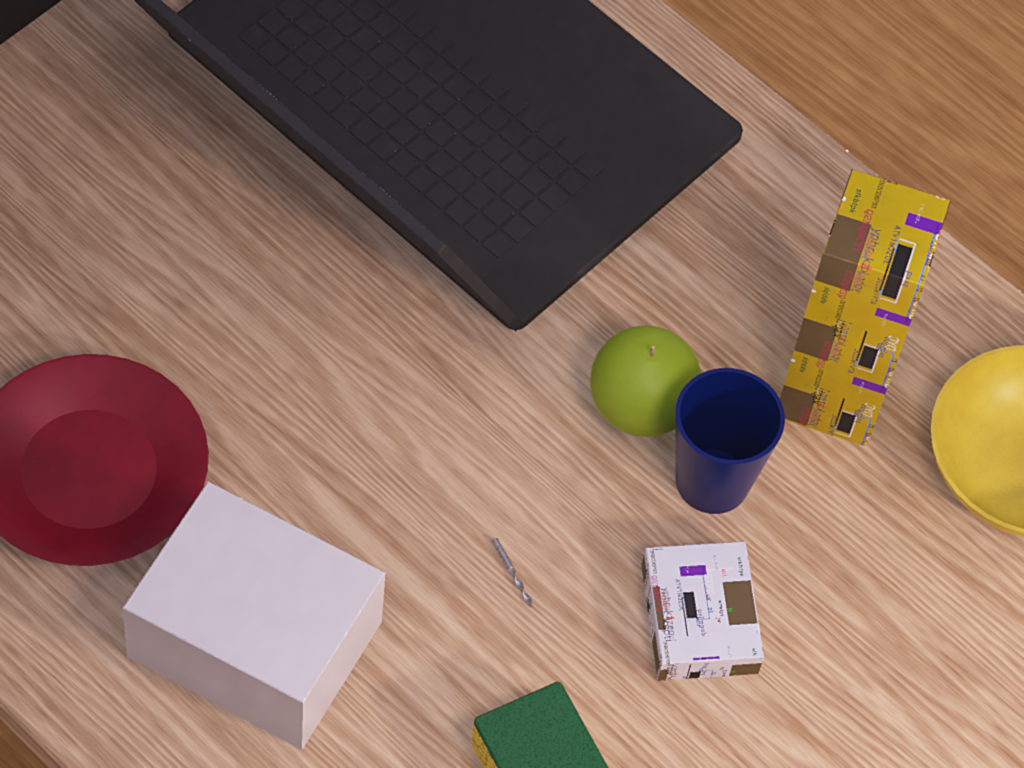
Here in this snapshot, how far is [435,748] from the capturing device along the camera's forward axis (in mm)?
1968

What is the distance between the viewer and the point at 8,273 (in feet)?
6.964

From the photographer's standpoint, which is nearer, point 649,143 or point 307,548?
point 307,548

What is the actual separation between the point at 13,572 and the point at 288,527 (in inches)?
7.69

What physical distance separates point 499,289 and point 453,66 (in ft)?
0.628

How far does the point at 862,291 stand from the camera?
1945mm

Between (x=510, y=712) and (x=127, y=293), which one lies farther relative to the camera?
(x=127, y=293)

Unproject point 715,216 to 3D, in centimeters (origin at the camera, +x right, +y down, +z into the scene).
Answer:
(14.6, -12.0, 218.7)

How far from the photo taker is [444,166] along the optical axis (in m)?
2.177

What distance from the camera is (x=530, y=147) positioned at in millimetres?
2190

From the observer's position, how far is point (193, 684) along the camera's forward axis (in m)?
1.964

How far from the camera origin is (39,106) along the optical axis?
219.4 centimetres

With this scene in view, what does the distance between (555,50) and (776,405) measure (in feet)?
1.219

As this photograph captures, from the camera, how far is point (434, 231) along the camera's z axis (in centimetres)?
215.0

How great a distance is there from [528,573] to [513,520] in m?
0.041

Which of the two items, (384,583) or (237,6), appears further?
(237,6)

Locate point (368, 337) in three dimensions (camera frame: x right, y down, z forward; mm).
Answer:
(-100, -32, 2117)

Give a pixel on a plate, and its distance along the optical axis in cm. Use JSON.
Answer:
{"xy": [96, 459], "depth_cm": 205.1}
